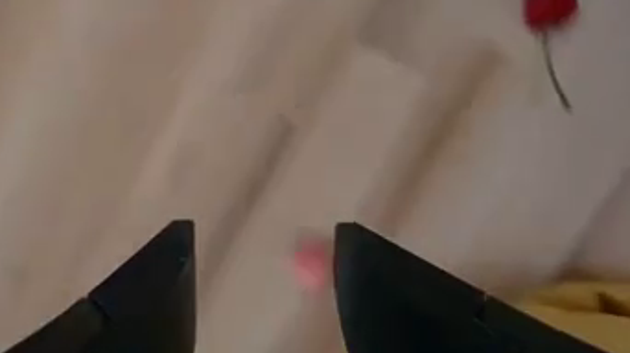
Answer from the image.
The depth of pixel <564, 61> is 29.3 centimetres.
The vector from pixel <489, 302> to pixel <323, 335> has a length of 25.3 centimetres.
Pixel <183, 273> is at a depth of 8.3 centimetres.
Going straight from pixel <465, 320> to pixel <564, 61> covers 24.9 centimetres.
Seen from the camera, pixel <531, 63> lies at a depth of 29.4 centimetres.
The camera depth at pixel <489, 302> is 7.9 centimetres.
